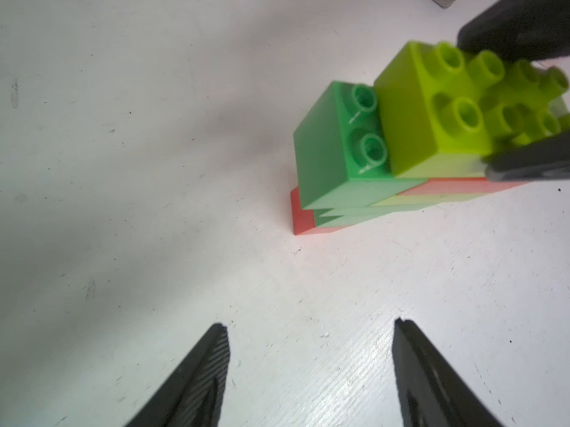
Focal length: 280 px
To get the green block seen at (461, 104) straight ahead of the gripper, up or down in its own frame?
up
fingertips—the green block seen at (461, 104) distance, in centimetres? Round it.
8 cm
